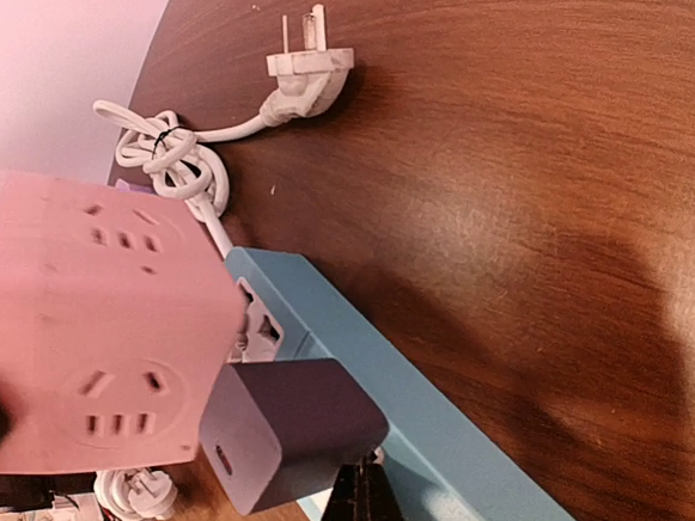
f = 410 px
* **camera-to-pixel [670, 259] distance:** 7.9 cm
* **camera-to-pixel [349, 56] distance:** 14.6 cm
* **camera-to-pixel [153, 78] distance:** 37.2 cm
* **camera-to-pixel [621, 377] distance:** 8.4 cm
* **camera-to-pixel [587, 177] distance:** 9.5 cm
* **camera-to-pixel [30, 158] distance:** 38.4 cm
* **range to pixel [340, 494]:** 7.5 cm
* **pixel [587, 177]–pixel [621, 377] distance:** 5.4 cm
